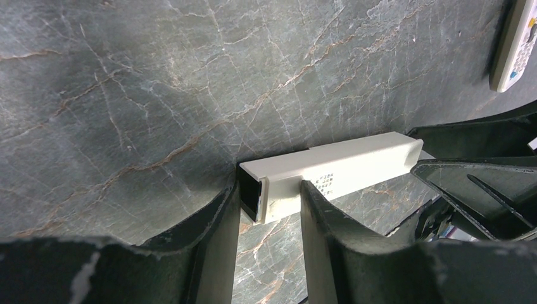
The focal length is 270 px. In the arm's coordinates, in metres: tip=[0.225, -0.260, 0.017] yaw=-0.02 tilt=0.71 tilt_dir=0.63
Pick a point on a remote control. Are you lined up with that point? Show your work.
Remote control: pixel (517, 41)
Spot straight below the gripper: (269, 187)
Error right in the image ≈ 0.291 m
Error up in the image ≈ 0.059 m
Image right, in the arm's axes = (cos(yaw), sin(yaw)) = (cos(-0.02), sin(-0.02)) = (1.000, -0.020)
Image up, in the arm's axes = (-sin(yaw), cos(yaw)) = (0.020, 1.000)
Move = error right × image right + error up × image up = 0.291 × (1.000, -0.020) + 0.059 × (0.020, 1.000) = (0.292, 0.053) m
Target = tip + move = (0.225, -0.260) + (0.292, 0.053) = (0.517, -0.207) m
Distance to move = √(0.292² + 0.053²) = 0.297 m
Lined up (within 0.02 m)? 0.297 ≥ 0.02, so no
